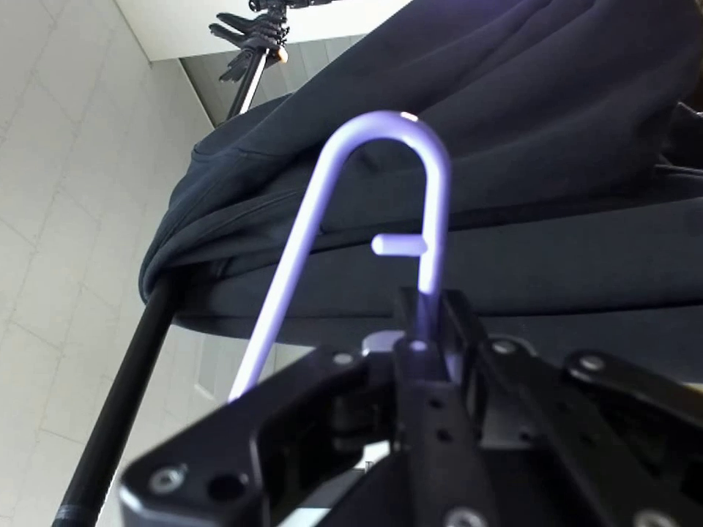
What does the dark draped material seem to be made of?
Fabric.
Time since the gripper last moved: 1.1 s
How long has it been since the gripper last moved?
It has been 1.1 seconds since the gripper last moved.
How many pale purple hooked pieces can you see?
Just one.
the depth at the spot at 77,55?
216.0 cm
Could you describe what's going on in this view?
A black mechanical gripper is in the foreground, with a pale purple hook-shaped piece rising in front of it. Behind it, dark fabric hangs over a black pole, next to a light-colored surface with faint lines.
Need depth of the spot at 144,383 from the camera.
35.5 cm
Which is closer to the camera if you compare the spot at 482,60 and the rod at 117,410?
The rod at 117,410
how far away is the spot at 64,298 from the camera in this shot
199.0 cm
